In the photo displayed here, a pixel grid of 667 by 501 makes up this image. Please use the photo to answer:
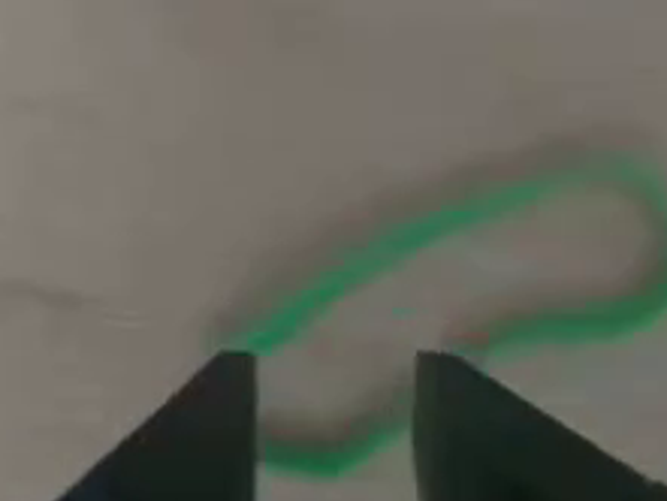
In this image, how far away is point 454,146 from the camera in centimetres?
14.1

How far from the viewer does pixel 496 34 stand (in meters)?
0.137

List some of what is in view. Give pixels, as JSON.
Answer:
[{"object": "green band", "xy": [472, 309]}]

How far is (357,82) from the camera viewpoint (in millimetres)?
137

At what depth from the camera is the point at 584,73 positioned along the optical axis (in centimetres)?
14.0

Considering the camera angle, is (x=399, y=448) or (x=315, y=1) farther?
(x=399, y=448)

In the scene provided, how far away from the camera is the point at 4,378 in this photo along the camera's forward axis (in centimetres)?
14.6

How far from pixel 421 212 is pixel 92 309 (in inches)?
1.97

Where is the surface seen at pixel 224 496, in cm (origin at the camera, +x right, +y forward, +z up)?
(-0.8, 6.8, -1.7)

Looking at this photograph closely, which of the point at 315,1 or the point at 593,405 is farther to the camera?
the point at 593,405

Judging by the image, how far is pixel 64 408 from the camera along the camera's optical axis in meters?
0.148

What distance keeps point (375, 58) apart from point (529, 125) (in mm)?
24

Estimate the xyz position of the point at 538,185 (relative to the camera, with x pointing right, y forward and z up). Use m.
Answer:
(0.029, 0.143, 0.009)

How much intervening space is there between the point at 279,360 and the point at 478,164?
0.041 metres

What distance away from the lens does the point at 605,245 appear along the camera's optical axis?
0.482 feet

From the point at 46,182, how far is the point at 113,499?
81 mm

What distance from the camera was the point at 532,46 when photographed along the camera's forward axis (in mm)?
138
